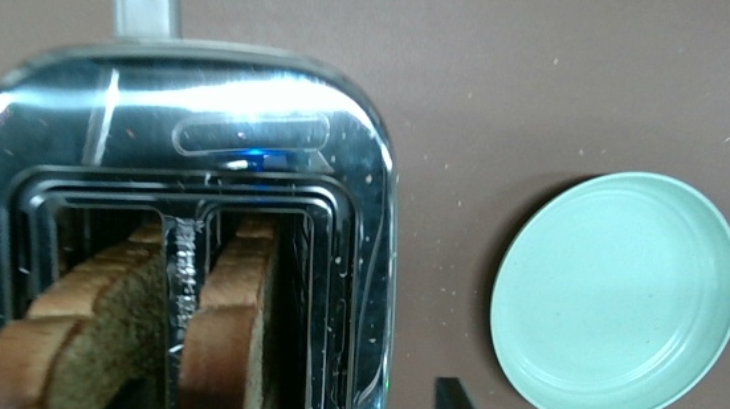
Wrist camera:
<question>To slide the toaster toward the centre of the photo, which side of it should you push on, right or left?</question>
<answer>left</answer>
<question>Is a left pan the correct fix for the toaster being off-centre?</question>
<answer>yes</answer>
